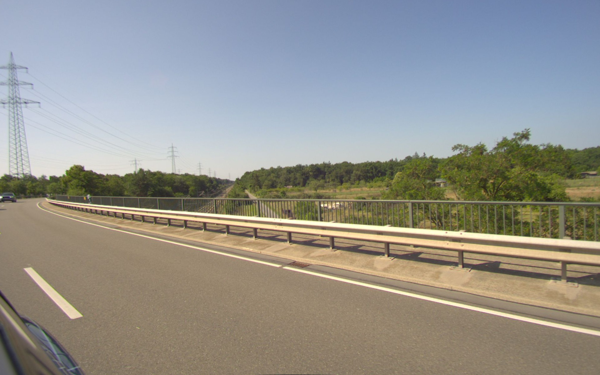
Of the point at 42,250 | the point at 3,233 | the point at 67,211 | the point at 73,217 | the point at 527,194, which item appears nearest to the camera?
the point at 42,250

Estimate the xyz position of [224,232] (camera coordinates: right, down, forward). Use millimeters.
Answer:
(-2315, 1447, 10214)

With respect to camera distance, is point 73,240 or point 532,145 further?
point 532,145

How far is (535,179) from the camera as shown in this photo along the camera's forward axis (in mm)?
11958

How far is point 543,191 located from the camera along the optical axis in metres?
11.1

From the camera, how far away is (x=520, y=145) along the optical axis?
1057 centimetres

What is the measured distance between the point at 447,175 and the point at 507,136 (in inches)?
102

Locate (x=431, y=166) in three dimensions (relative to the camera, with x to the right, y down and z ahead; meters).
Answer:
(6.39, -0.92, 14.65)

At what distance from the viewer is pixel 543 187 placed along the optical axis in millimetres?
11147

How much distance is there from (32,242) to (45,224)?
6.99 metres

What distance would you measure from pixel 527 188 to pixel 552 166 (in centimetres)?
121

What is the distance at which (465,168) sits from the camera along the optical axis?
1301cm

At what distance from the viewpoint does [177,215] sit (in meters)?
11.2

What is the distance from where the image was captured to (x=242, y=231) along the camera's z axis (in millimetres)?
10163

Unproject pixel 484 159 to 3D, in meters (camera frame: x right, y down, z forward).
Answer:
(6.57, -0.91, 10.84)

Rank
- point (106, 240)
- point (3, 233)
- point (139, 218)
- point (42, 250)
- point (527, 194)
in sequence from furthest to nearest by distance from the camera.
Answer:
point (139, 218), point (3, 233), point (527, 194), point (106, 240), point (42, 250)

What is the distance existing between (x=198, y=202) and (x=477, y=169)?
10.8 m

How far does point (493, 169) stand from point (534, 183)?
6.04 ft

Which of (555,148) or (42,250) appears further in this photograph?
(555,148)

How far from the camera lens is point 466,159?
11.7 metres

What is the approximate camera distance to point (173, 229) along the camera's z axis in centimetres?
1155

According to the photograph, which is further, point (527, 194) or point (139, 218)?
point (139, 218)

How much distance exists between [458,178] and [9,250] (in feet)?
47.1
